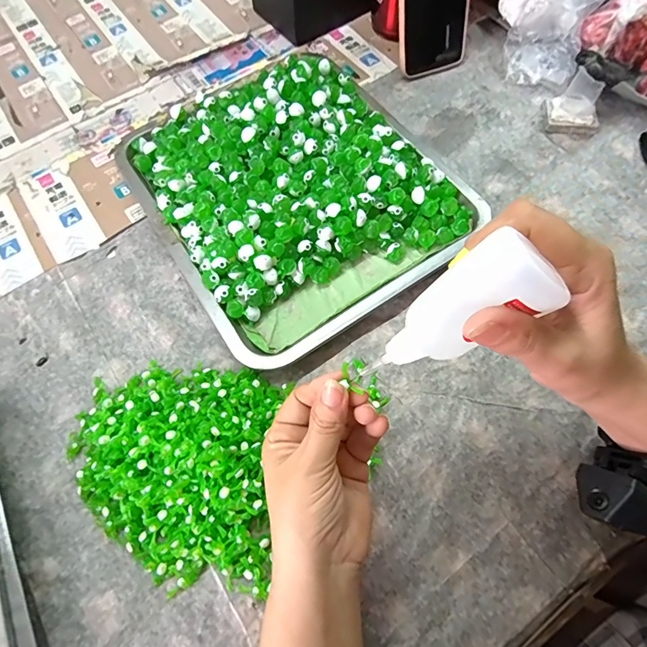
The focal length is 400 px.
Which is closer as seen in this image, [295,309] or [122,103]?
[295,309]

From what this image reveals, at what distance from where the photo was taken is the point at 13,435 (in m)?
0.32

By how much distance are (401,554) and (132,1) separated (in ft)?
2.36

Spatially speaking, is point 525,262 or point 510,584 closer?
point 525,262

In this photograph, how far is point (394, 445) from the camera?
305mm

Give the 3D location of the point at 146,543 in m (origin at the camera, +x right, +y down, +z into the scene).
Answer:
(-0.122, 0.152, 0.280)

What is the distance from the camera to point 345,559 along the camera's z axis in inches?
8.78

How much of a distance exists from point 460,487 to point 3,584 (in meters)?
0.31

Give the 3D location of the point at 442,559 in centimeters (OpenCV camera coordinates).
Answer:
(8.1, 16.0, 27.3)

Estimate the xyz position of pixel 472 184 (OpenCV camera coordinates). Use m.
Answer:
(0.148, -0.139, 0.402)

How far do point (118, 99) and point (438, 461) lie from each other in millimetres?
517

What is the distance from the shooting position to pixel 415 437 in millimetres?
308

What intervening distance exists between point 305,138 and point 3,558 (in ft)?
1.32

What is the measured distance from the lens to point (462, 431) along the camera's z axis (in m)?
0.31

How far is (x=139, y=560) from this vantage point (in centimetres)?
27.9

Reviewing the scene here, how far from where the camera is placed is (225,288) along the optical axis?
33.5 cm

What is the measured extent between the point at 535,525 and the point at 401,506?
0.297 feet

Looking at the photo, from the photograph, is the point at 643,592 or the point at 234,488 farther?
the point at 643,592

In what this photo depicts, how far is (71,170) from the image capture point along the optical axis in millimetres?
433

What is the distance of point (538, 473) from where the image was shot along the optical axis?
0.29 metres

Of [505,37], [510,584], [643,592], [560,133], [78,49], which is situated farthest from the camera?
[78,49]

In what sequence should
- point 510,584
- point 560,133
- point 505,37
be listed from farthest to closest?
1. point 505,37
2. point 560,133
3. point 510,584

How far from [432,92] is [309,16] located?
17.6cm
